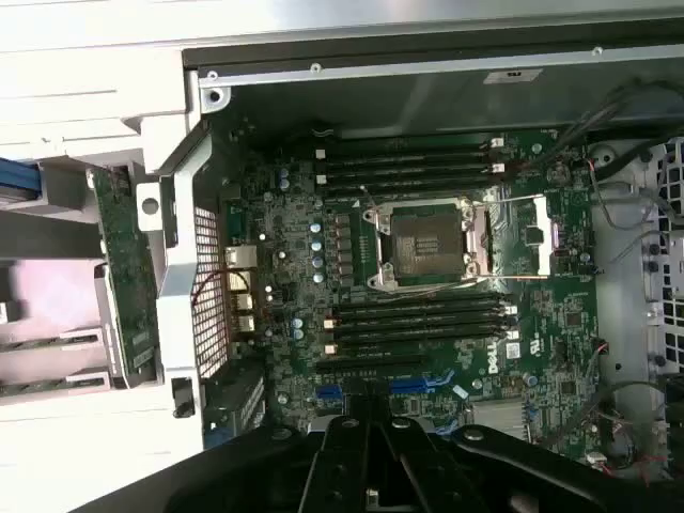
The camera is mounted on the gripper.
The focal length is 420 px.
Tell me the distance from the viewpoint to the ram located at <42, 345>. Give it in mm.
The ram located at <42, 345> sits about 352 mm away.

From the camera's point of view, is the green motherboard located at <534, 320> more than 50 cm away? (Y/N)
N.

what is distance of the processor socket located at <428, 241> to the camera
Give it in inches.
Roughly 13.9 in.

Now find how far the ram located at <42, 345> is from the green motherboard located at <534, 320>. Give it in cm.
They're about 41.9 cm apart.

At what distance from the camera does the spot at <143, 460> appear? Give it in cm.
37.1 cm from the camera.

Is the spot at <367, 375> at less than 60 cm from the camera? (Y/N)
Y.

